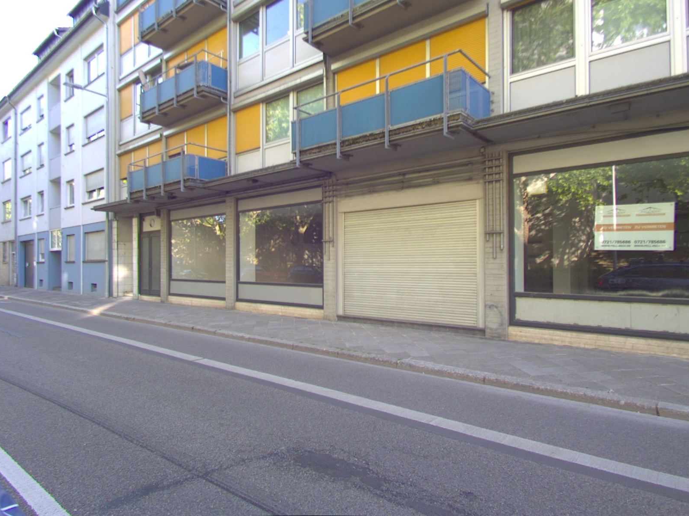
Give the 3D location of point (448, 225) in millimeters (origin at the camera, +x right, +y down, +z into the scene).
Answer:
(2076, -631, 8798)

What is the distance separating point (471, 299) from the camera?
853cm

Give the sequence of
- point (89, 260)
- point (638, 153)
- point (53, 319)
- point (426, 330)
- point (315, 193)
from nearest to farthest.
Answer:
point (638, 153), point (426, 330), point (315, 193), point (53, 319), point (89, 260)

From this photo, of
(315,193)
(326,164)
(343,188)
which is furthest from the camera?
(315,193)

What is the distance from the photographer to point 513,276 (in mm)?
8053

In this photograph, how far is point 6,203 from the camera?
29.3m

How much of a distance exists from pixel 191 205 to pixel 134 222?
4.03 meters

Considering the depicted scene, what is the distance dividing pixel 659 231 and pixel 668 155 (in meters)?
1.11

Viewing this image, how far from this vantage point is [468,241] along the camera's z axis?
337 inches

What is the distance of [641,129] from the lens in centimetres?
693

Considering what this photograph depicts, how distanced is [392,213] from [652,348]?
5088 mm

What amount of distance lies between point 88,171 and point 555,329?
2065 cm

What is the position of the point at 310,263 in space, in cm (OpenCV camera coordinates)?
(-174, 26, 2154)

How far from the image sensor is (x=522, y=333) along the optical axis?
7.90 m

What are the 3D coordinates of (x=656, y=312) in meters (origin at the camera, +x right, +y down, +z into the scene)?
(4.67, 0.79, 6.80)

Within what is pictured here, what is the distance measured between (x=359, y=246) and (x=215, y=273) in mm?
8885

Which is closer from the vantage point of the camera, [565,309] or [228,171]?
[565,309]

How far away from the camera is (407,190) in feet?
30.6

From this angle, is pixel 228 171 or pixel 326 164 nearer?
pixel 326 164

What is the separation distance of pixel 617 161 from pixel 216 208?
10.6 m

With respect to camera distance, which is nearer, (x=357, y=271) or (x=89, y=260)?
(x=357, y=271)

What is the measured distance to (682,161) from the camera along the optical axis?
7146mm

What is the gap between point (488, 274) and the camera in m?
8.22
